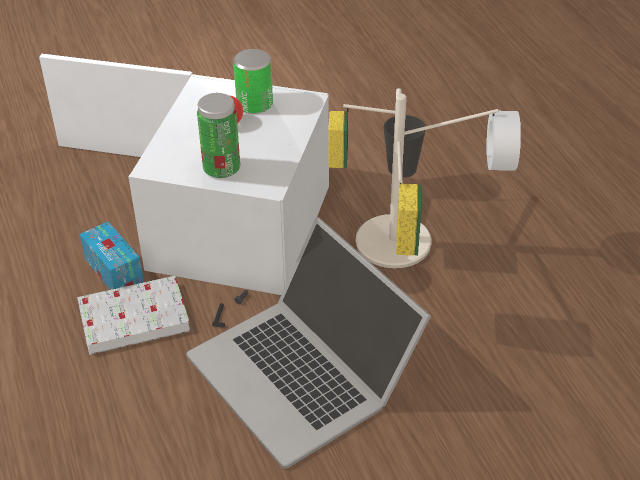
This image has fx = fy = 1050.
Prompt: Depth ordering question: the spot at (310,394) in front of the cup near (410,144) relative to the camera? Write 1 for yes and 0 for no.
Response: 1

Prompt: How far does the sponge near (338,139) lie from the point of view of this shot? Answer in a sentence.
Response: The camera sees the sponge near (338,139) at a depth of 6.3 feet.

Prompt: Find the depth of the spot at (258,79). Tell me briefly.
Response: The spot at (258,79) sits 6.7 feet from the camera.

Prompt: distance from camera to the spot at (288,442)? Answer in a sentence.
Response: In camera coordinates, the spot at (288,442) has a depth of 5.9 feet.

Prompt: Is it the spot at (7,313) or the spot at (51,102) that's closer to the camera? Answer in a sentence.
Response: Of the spot at (51,102) and the spot at (7,313), the one nearer the lens is the spot at (7,313).

Prompt: Say the depth of the can near (253,80). Answer in a sentence.
Response: Looking through the camera, the can near (253,80) is about 6.7 feet away.

